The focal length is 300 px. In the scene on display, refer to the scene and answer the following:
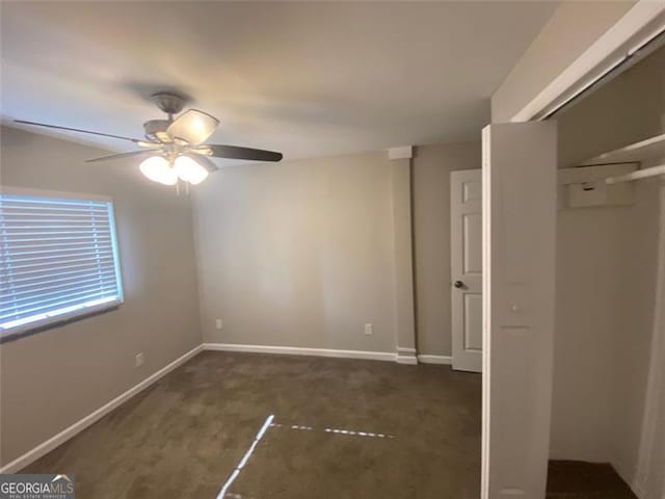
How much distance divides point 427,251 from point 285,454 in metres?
2.26

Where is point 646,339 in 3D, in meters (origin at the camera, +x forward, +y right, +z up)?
(1.57, 1.62, -0.46)

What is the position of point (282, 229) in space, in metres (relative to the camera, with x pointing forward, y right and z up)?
(3.63, -0.60, 0.24)

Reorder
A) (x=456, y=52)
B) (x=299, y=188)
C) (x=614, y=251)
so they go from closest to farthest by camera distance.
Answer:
(x=456, y=52) < (x=614, y=251) < (x=299, y=188)

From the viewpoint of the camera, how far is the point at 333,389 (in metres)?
2.89

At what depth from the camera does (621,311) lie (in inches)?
67.4

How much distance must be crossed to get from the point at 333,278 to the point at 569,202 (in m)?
2.32

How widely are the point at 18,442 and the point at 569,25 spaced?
12.2ft

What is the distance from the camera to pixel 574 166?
173 centimetres

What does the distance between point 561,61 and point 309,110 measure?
4.61 ft

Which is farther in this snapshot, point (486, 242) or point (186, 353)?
point (186, 353)

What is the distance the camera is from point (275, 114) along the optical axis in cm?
213

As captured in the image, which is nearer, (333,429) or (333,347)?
(333,429)

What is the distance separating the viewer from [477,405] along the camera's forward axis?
2535 mm

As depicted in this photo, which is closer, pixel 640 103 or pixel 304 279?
pixel 640 103

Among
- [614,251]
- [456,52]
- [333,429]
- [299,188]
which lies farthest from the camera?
[299,188]

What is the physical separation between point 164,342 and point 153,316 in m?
0.35

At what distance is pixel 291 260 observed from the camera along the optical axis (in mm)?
3633

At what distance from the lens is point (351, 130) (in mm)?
2545

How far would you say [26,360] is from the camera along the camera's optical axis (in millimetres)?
2094

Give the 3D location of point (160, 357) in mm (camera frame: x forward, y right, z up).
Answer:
(3264, -1843, -1152)

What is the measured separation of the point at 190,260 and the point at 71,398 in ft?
5.86

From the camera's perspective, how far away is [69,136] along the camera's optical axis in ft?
7.75
